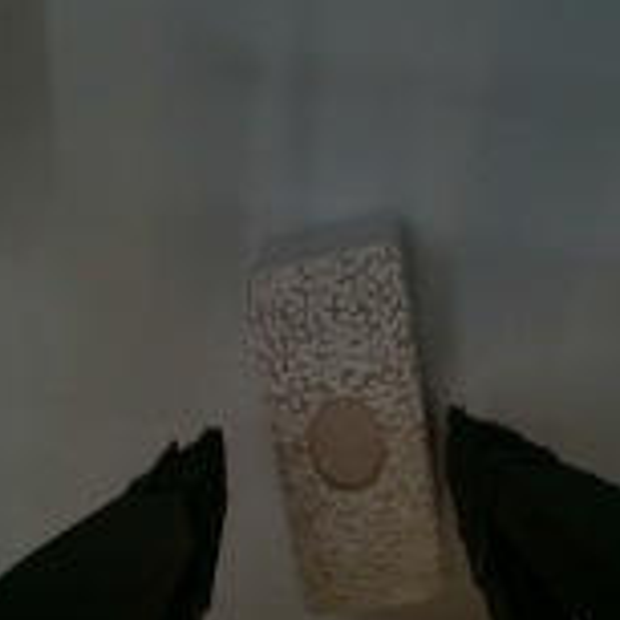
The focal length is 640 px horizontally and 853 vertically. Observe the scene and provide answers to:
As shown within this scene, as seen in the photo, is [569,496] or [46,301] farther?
[46,301]

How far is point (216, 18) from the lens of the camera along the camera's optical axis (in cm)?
16.0

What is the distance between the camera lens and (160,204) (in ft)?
0.56

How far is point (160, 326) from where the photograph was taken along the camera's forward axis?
17.8 cm

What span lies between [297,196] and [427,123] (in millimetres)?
35

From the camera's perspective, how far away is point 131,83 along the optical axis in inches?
6.58

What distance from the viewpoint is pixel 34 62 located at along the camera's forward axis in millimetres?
171

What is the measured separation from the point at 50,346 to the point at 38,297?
11 millimetres

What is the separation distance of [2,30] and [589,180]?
0.15 metres

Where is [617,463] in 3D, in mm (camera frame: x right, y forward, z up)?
(82, 167, -31)

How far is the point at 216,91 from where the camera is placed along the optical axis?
0.16 meters

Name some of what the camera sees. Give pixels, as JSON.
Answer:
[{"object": "speckled white block", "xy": [346, 431]}]

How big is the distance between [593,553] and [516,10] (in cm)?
10.1

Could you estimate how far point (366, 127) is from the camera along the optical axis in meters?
0.16

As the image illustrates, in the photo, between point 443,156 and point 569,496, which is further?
point 443,156

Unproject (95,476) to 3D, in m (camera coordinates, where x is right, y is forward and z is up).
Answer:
(-0.065, 0.189, -0.038)

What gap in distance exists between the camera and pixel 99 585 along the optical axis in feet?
0.27
